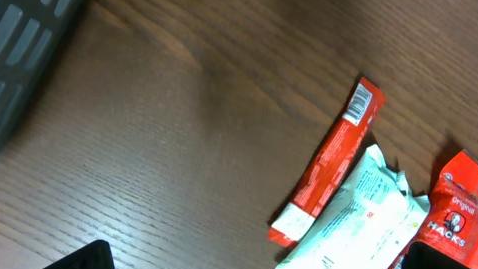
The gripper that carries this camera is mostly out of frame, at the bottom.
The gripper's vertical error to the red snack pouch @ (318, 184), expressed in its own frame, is 7.5 centimetres down.
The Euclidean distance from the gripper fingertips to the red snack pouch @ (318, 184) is 18.0 centimetres.
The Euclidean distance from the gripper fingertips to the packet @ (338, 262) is 18.8 centimetres.
